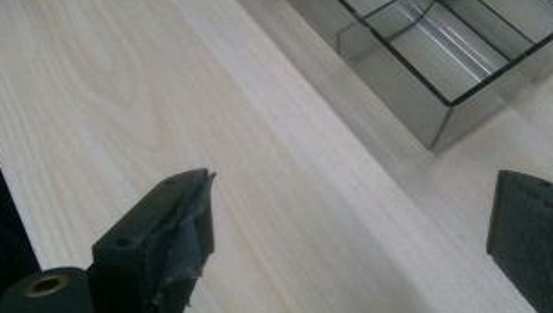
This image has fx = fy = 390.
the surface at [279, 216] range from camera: 16 cm
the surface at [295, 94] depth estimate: 19 cm
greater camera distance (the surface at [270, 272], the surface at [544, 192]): the surface at [270, 272]
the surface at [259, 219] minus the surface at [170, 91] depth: -3 cm
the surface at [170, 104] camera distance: 19 cm
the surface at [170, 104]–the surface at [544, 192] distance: 16 cm
